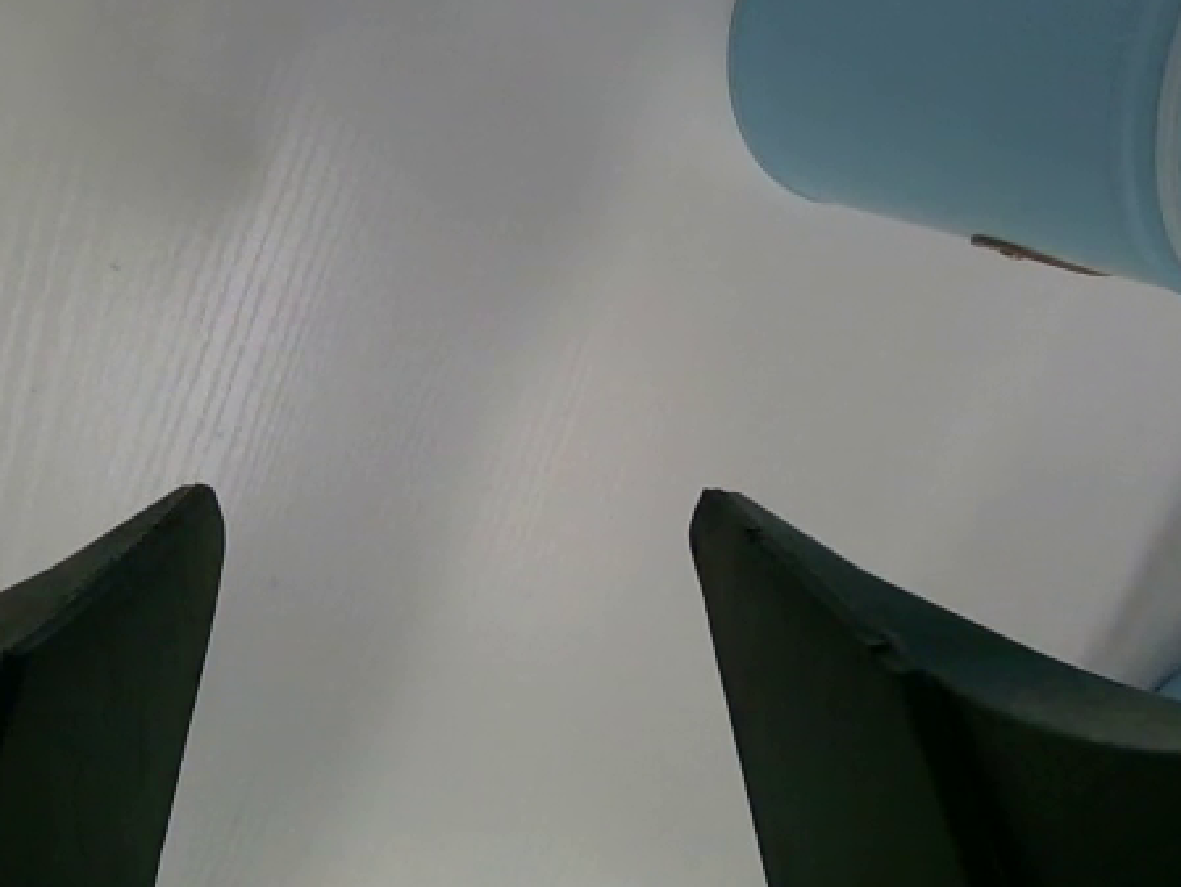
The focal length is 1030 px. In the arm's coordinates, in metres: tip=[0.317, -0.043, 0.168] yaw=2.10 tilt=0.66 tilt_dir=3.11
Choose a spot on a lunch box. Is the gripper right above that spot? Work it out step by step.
Lunch box: at (1027, 56)
Going straight down, the gripper lands at: (258, 282)
Error right in the image ≈ 0.151 m
Error up in the image ≈ 0.064 m
Image right, in the arm's axes = (cos(yaw), sin(yaw)) = (cos(2.10), sin(2.10)) = (-0.505, 0.863)
Image up, in the arm's axes = (-sin(yaw), cos(yaw)) = (-0.863, -0.505)
Move = error right × image right + error up × image up = 0.151 × (-0.505, 0.863) + 0.064 × (-0.863, -0.505) = (-0.131, 0.098) m
Goal = tip + move = (0.317, -0.043) + (-0.131, 0.098) = (0.186, 0.055) m
Distance to move = √((-0.131)² + 0.098²) = 0.164 m
Lined up (within 0.02 m)? 0.164 ≥ 0.02, so no
